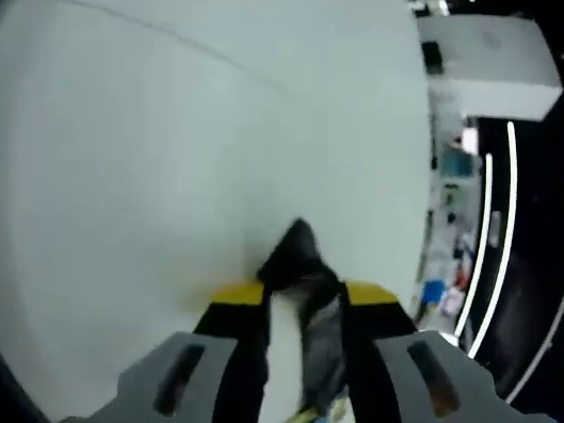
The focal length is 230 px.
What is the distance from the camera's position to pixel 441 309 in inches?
154.50

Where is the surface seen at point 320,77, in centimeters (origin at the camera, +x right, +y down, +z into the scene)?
(2.7, -9.7, 14.3)

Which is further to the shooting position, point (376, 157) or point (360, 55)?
point (376, 157)

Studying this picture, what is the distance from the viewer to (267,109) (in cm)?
11.1

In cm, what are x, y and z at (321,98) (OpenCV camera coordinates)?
(2.7, -8.1, 14.6)

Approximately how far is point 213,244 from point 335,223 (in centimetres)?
11.2

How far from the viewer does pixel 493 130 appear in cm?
417.4

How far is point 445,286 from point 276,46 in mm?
2743

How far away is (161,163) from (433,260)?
8.562 feet

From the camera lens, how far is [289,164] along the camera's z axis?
0.131 m

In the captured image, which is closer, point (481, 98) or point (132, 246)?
point (132, 246)

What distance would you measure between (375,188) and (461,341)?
26.330ft

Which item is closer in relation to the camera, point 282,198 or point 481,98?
point 282,198

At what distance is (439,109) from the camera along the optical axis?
1.885m

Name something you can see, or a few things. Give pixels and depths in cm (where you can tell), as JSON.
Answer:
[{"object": "white tabletop", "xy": [166, 130], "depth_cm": 7.4}, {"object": "dark grey cuff", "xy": [296, 255]}]

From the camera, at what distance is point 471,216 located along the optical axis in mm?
5693

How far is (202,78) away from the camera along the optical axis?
3.15 inches

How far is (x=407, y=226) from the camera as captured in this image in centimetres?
46.9
